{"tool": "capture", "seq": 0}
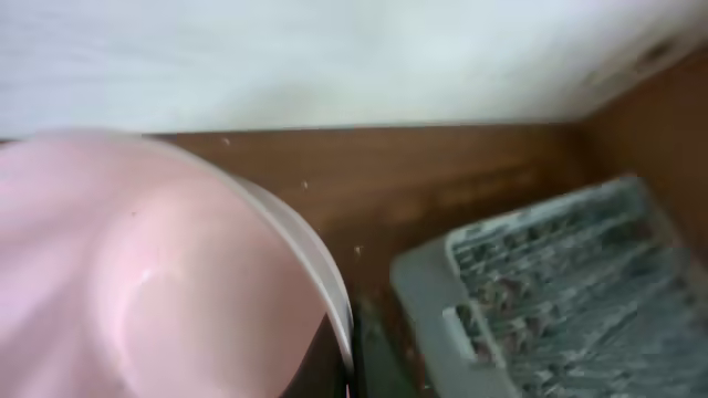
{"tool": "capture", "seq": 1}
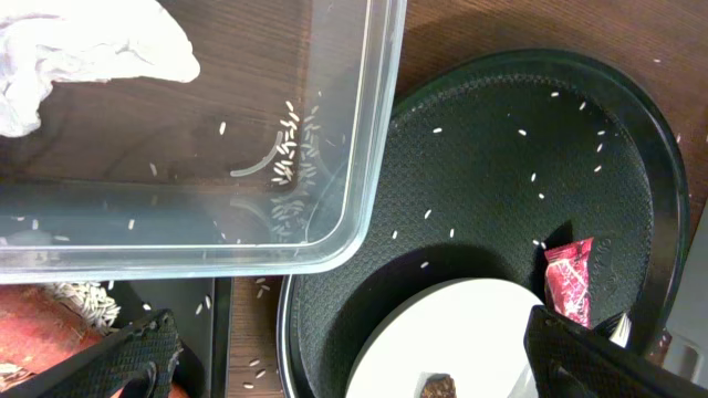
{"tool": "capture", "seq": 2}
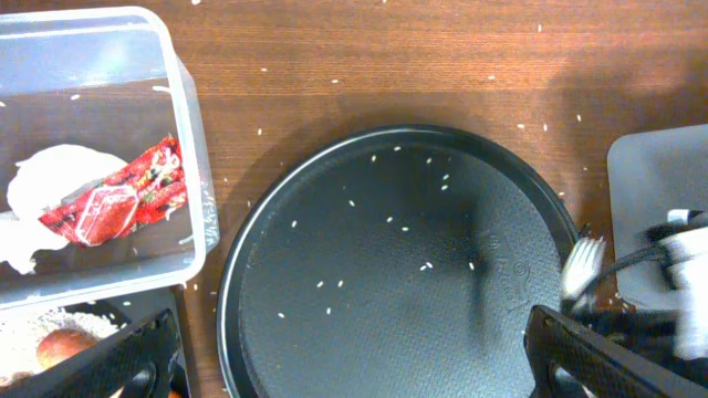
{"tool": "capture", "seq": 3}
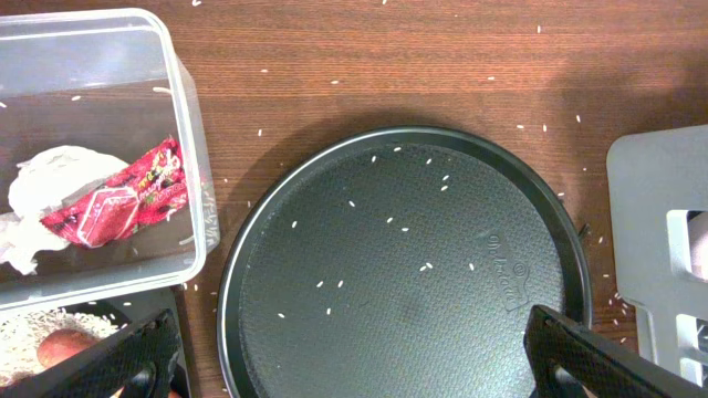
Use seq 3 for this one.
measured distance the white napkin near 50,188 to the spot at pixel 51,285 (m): 0.08
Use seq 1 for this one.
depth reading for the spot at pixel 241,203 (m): 0.21
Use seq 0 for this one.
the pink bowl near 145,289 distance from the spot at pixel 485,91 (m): 0.58
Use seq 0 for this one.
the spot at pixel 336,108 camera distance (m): 0.49
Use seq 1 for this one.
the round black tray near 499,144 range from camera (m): 0.26
